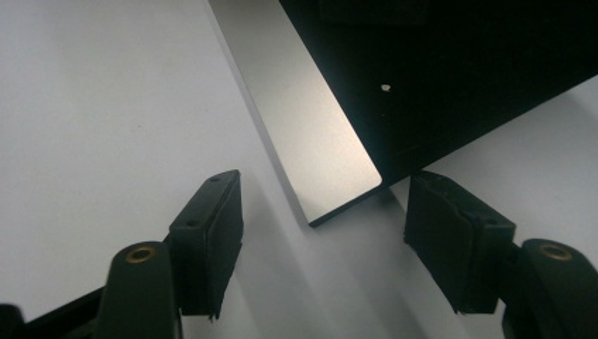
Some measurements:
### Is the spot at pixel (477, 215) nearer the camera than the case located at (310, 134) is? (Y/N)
Y

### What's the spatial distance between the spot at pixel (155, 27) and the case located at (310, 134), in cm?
9.5 centimeters

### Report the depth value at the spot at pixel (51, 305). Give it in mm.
99 millimeters

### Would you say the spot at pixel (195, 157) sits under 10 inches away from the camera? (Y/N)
Y

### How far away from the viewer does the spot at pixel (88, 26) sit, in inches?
5.8 inches

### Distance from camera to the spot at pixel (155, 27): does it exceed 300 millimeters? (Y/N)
N

